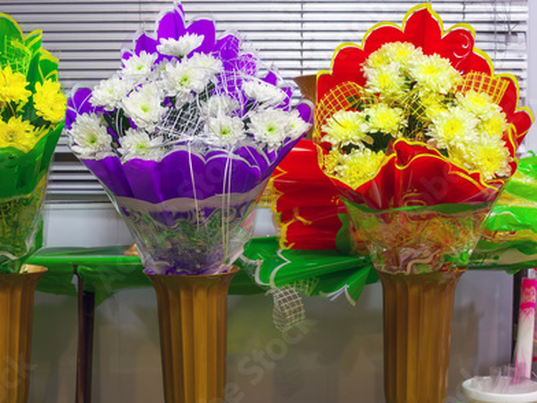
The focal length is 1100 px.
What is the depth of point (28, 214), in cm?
163.3
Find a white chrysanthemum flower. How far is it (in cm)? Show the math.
Pixel: (433, 74)
Opposite edges: (408, 65), (458, 82)
Size in the image = √((458 - 408)² + (82 - 65)²) = 53 px
Real size ≈ 7.6 cm
Distance = focal length · real size / size in the image = 1100 · 7.6 / 53 = 157.7 cm
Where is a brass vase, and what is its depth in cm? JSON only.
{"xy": [417, 351], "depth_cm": 166.3}
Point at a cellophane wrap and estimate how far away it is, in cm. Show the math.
Pixel: (185, 143)
Opposite edges: (180, 6), (182, 272)
Size in the image = √((182 - 180)² + (272 - 6)²) = 266 px
Real size ≈ 37.6 cm
Distance = focal length · real size / size in the image = 1100 · 37.6 / 266 = 155.5 cm
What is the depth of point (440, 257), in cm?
163.5
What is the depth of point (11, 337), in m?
1.676
